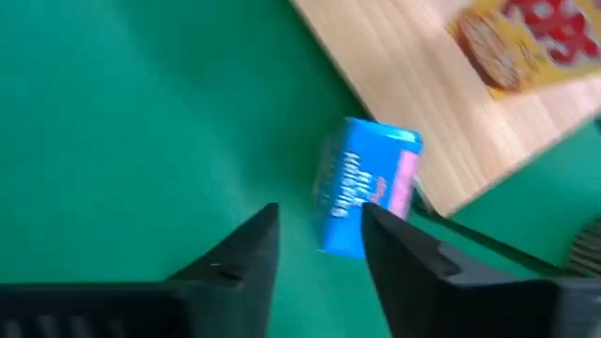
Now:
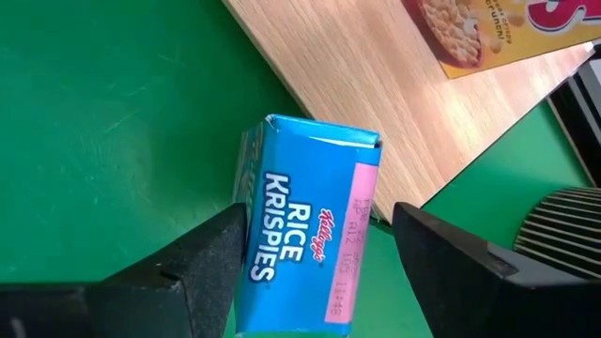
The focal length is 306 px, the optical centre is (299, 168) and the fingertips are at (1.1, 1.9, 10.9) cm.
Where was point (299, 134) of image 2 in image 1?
[367, 130]
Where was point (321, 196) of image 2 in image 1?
[379, 169]
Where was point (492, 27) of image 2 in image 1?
[523, 62]
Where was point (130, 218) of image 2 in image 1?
[237, 195]
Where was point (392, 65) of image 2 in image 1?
[445, 88]
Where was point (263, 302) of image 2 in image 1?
[338, 231]
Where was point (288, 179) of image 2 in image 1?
[359, 157]
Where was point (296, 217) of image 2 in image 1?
[362, 180]
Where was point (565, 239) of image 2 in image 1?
out of view
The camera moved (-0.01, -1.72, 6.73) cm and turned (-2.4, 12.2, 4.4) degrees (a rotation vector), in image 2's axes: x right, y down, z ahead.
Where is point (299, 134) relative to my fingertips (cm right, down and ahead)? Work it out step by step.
Match in image 1: (367, 130)
Lens distortion: small
Without the rotation = (367, 130) rotated by (2.4, -12.2, -4.4) degrees = (297, 115)
Parallax in y = 115 - 134 = -19 px
Pixels from centre = 115 - 168 = -53 px
Depth = (focal length * move down - pixels from centre * move ahead) / parallax = (306 * (-1.72) - (-53) * 6.73) / (-19) = (-526.32 - (-356.69)) / (-19) = -169.63 / (-19) = 8.9 cm
Right of the camera = (x - centre x) * depth / focal length = (299 - 299) * 8.9 / 306 = 0.0 cm
Down from the camera = (y - centre y) * depth / focal length = (134 - 168) * 8.9 / 306 = -1.0 cm
Offset = (right, down, depth) - fingertips = (0.0, -1.0, 8.9) - (1.1, 1.9, 10.9) = (-1.1, -2.9, -2.0) cm
If I closed now, would that point be between the fingertips? no
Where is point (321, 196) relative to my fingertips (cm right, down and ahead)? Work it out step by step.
Match in image 1: (379, 169)
Lens distortion: small
Without the rotation = (379, 169) rotated by (2.4, -12.2, -4.4) degrees = (312, 153)
Parallax in y = 153 - 196 = -43 px
Pixels from centre = 153 - 168 = -15 px
Depth = (focal length * move down - pixels from centre * move ahead) / parallax = (306 * (-1.72) - (-15) * 6.73) / (-43) = (-526.32 - (-100.95)) / (-43) = -425.37 / (-43) = 9.9 cm
Right of the camera = (x - centre x) * depth / focal length = (321 - 299) * 9.9 / 306 = 0.7 cm
Down from the camera = (y - centre y) * depth / focal length = (196 - 168) * 9.9 / 306 = 0.9 cm
Offset = (right, down, depth) - fingertips = (0.7, 0.9, 9.9) - (1.1, 1.9, 10.9) = (-0.4, -1.0, -1.0) cm
If I closed now, would that point be between the fingertips? maybe
